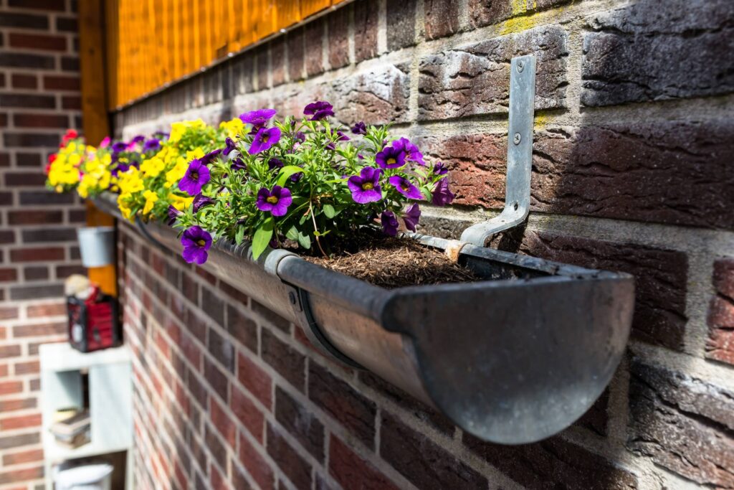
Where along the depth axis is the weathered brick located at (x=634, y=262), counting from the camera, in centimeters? Around 82.9 cm
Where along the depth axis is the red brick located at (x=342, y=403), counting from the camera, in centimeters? Around 124.2 cm
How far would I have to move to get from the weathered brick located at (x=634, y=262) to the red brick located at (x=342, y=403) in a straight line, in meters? Around 0.516 m
